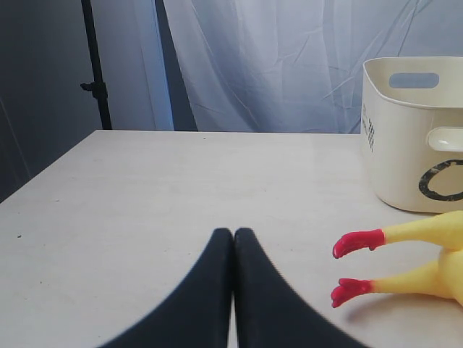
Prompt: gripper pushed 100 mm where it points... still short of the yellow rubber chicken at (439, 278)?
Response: yes

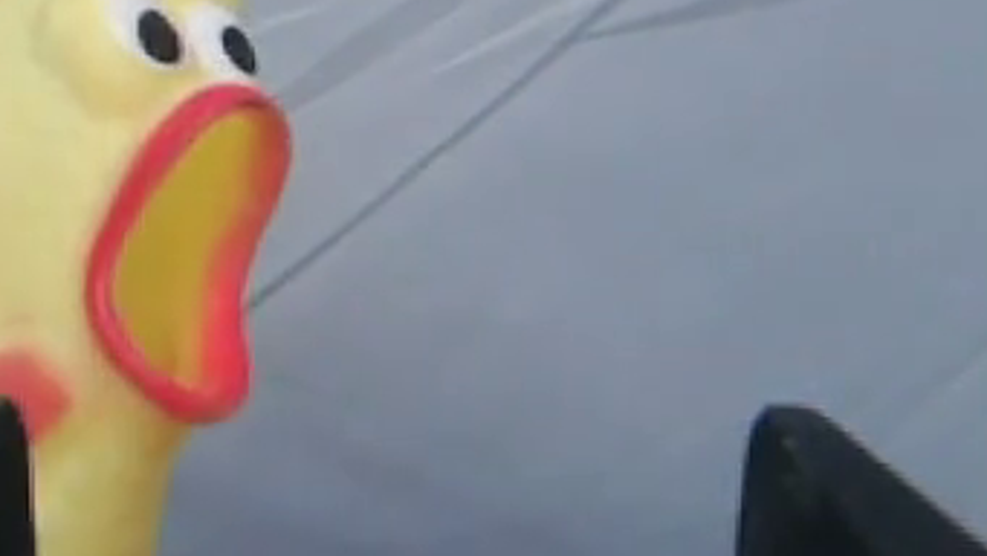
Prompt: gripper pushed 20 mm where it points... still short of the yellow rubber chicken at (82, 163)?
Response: yes

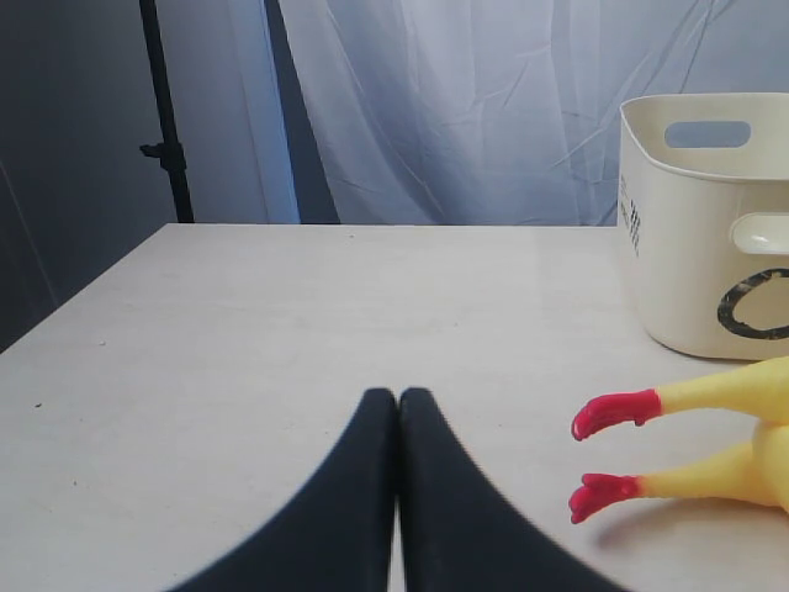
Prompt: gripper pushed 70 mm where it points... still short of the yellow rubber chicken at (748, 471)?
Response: yes

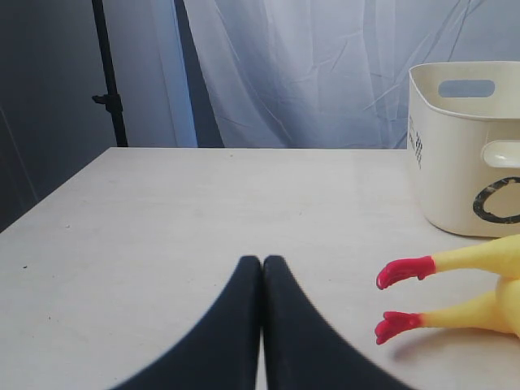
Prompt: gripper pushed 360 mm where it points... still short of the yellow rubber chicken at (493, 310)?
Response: no

